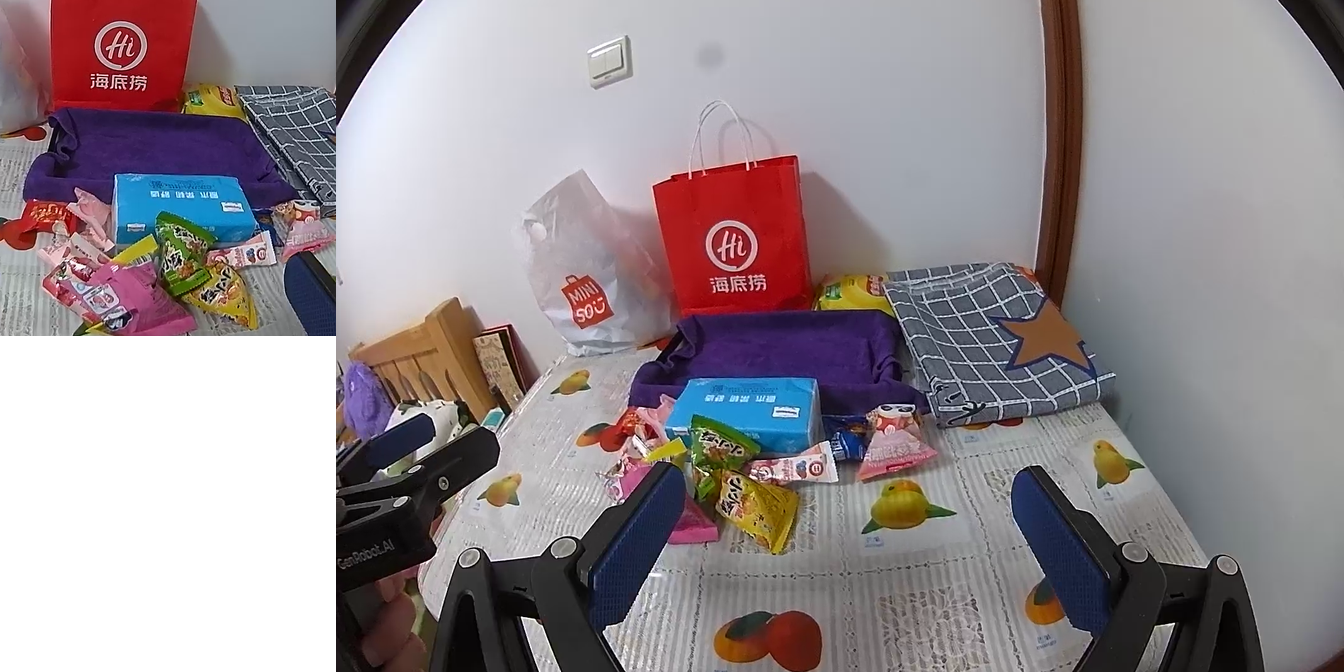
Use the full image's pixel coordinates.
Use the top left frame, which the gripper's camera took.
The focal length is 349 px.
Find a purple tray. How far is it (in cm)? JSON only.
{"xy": [148, 146], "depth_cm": 57.7}
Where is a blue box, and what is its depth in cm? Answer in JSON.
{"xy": [181, 208], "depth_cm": 37.1}
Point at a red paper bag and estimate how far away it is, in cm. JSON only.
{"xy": [122, 39], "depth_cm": 54.0}
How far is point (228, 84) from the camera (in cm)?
74.0
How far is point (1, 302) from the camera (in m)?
0.309
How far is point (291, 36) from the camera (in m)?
0.694
